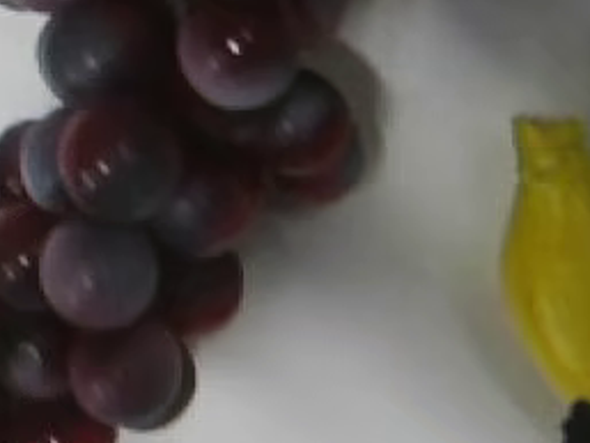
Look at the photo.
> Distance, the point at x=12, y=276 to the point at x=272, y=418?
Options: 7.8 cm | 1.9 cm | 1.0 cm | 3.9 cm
7.8 cm
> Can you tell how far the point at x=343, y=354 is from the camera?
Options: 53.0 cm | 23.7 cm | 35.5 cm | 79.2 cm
23.7 cm
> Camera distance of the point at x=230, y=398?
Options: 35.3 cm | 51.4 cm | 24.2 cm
24.2 cm
